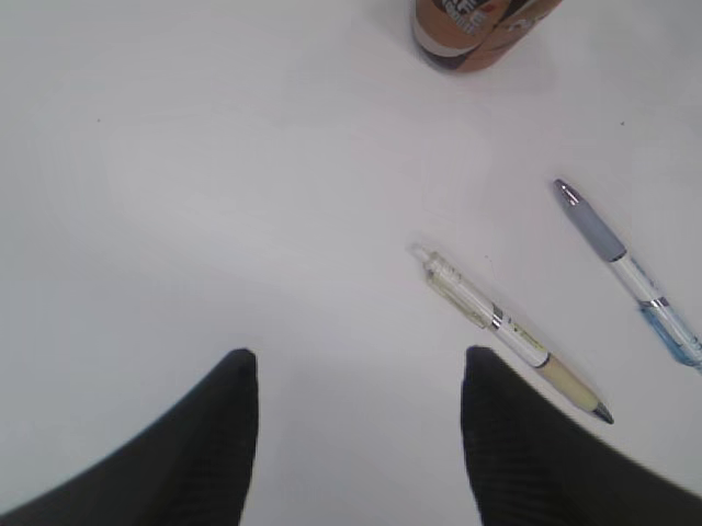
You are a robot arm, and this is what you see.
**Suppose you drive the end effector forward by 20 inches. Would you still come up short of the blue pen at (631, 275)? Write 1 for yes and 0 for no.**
0

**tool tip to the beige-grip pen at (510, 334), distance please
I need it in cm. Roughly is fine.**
The gap is 19 centimetres.

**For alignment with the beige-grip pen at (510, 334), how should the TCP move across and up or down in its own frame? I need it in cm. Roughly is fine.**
It's 8 centimetres right and 8 centimetres down in the gripper's frame.

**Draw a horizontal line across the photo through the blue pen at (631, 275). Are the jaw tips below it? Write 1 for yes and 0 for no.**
1.

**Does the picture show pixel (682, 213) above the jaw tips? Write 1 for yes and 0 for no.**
1.

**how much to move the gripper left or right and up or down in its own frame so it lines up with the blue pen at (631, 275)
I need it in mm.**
To line the gripper up with the blue pen at (631, 275) in its own frame, it should move 155 millimetres right and 54 millimetres down.

